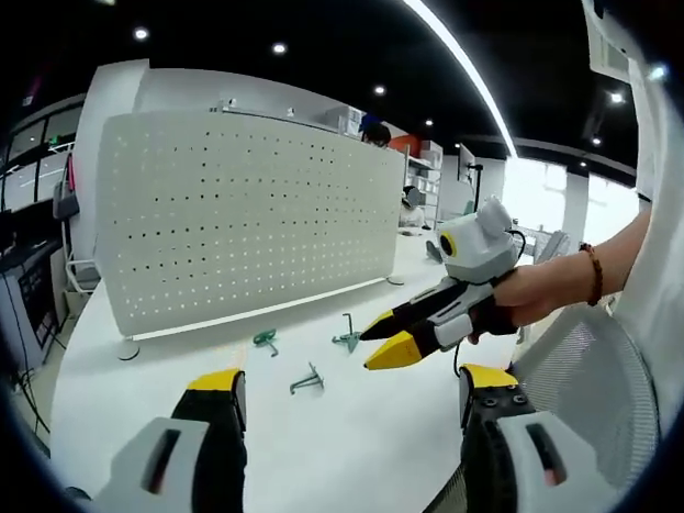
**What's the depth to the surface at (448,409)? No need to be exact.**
23 cm

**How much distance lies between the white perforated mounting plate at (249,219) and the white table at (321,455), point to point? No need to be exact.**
37 cm

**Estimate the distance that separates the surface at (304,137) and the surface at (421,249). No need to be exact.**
94 cm

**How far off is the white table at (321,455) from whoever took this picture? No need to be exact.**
17 cm

